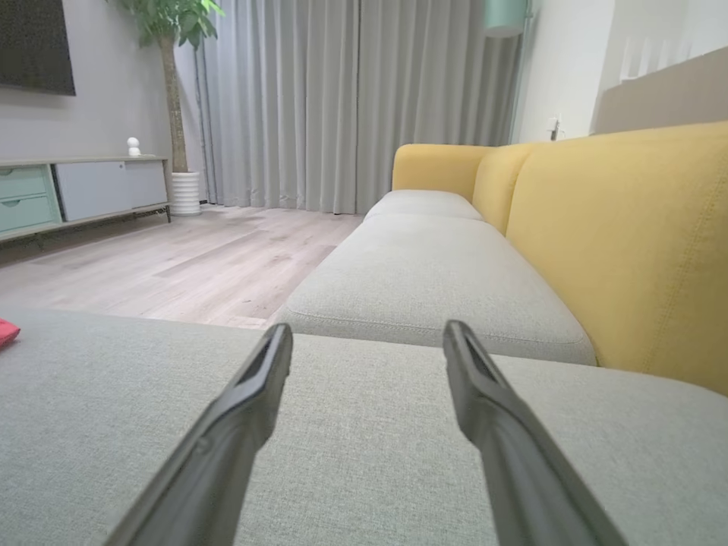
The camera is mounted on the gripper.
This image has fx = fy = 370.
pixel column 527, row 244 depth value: 121.0 cm
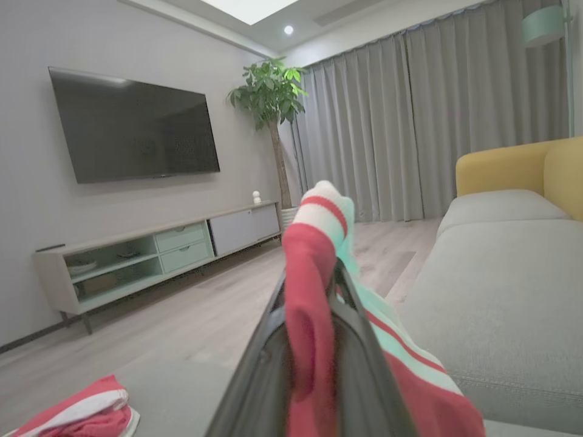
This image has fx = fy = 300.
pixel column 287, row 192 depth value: 353.4 cm
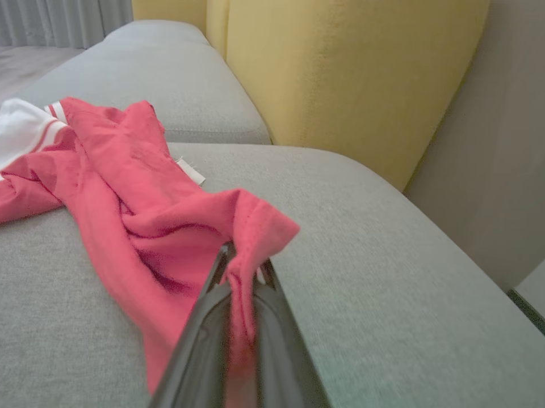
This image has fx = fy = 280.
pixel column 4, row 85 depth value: 162.2 cm
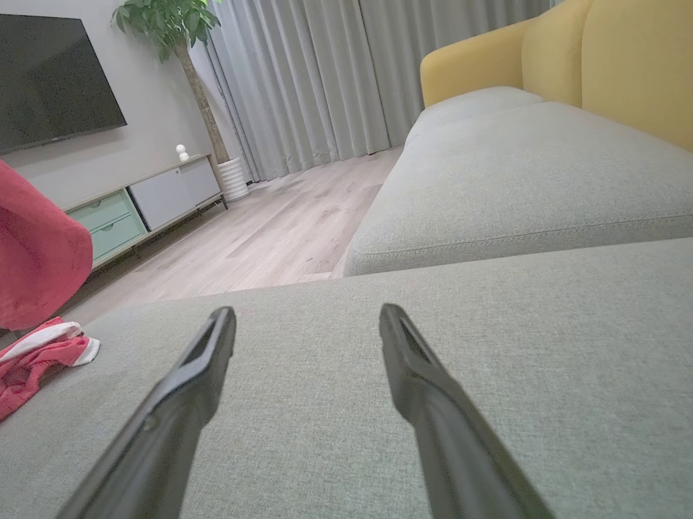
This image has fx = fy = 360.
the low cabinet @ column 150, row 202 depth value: 228.8 cm
